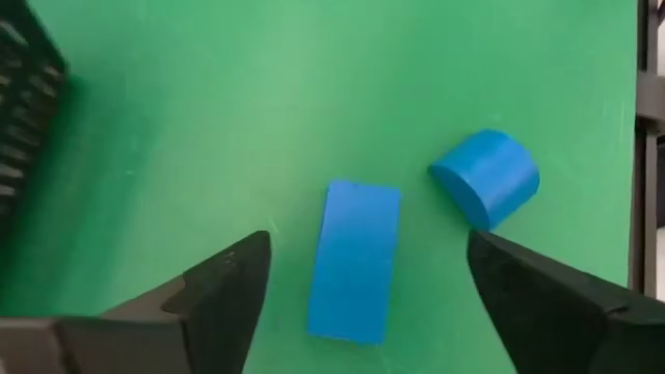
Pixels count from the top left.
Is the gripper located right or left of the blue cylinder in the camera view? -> Left
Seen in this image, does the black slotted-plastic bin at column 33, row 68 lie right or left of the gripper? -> Left
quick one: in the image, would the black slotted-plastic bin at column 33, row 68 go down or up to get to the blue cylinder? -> Down
